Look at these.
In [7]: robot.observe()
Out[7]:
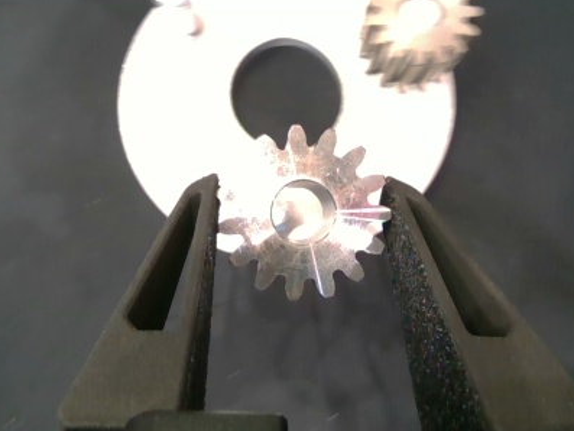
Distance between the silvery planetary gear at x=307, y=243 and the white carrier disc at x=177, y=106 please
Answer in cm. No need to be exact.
11 cm
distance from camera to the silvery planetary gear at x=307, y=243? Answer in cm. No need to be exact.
11 cm
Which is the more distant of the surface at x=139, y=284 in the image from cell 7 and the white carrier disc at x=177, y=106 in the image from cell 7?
the white carrier disc at x=177, y=106 in the image from cell 7
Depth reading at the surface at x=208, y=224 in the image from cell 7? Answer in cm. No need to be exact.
10 cm
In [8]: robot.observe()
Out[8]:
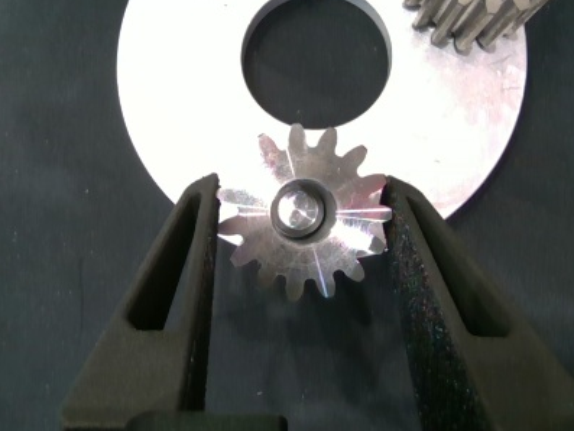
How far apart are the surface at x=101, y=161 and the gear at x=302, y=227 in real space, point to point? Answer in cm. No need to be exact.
9 cm
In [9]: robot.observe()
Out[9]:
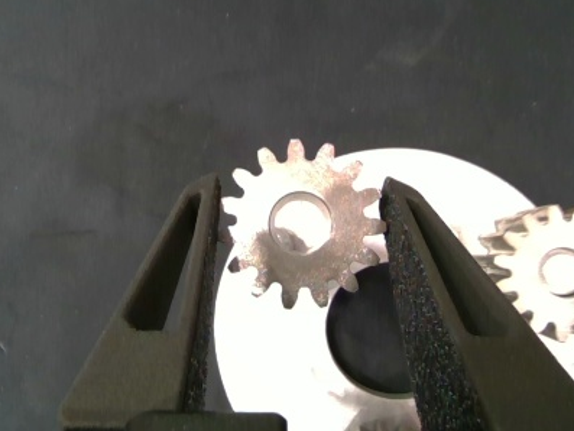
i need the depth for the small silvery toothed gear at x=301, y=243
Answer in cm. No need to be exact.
12 cm
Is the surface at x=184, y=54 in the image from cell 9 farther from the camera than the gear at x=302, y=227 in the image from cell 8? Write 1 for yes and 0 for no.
1
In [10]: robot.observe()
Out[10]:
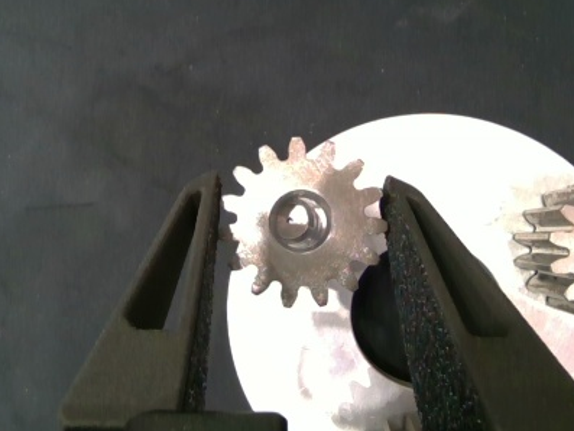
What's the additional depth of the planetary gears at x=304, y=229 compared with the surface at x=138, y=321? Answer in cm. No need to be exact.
4 cm
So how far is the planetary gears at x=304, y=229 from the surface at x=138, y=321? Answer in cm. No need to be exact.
5 cm
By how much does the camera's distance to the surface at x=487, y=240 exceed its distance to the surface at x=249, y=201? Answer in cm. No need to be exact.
5 cm
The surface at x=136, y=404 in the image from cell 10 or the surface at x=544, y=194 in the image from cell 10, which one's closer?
the surface at x=136, y=404 in the image from cell 10
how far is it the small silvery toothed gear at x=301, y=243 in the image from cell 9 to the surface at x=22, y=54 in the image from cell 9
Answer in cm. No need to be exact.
17 cm
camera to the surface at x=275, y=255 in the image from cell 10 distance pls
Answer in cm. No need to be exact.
11 cm
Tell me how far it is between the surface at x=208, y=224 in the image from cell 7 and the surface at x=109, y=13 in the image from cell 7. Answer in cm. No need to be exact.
15 cm
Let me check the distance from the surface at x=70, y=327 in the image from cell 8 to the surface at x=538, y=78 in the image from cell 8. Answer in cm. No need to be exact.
18 cm
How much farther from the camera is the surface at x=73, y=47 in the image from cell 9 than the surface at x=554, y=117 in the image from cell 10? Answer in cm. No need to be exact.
4 cm
